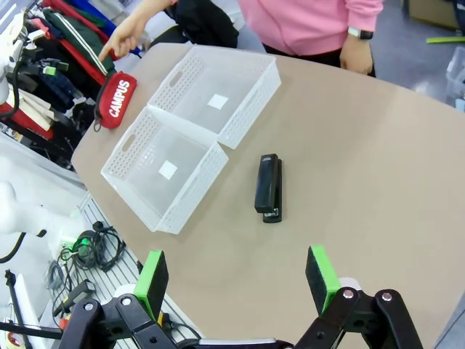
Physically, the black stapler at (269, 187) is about 11.9 cm in length.
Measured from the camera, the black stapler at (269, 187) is 42.2 cm away.
